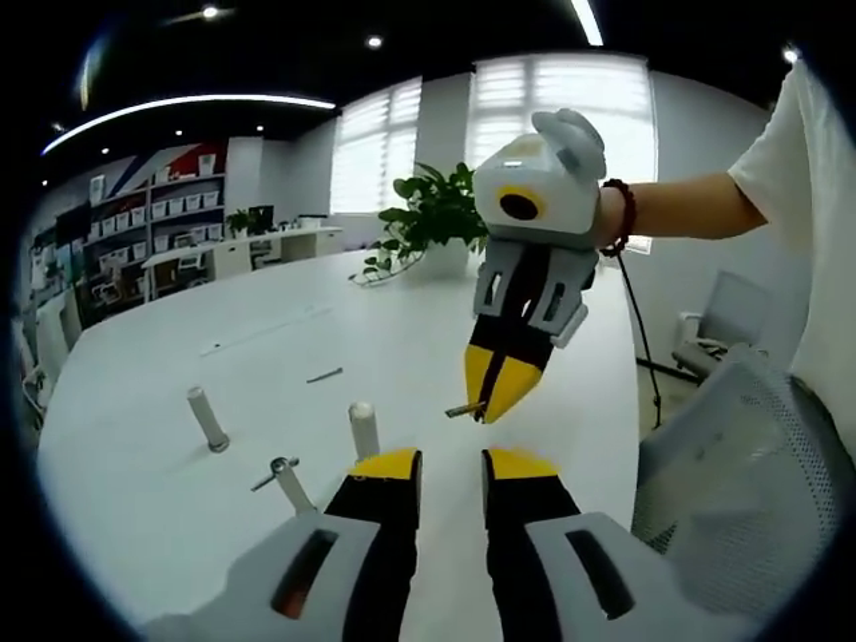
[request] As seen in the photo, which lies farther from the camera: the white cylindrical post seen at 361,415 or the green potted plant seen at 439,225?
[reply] green potted plant
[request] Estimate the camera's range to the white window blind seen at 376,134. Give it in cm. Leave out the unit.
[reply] 298.3
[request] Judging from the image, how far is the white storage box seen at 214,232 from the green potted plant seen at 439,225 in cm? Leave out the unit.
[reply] 486.2
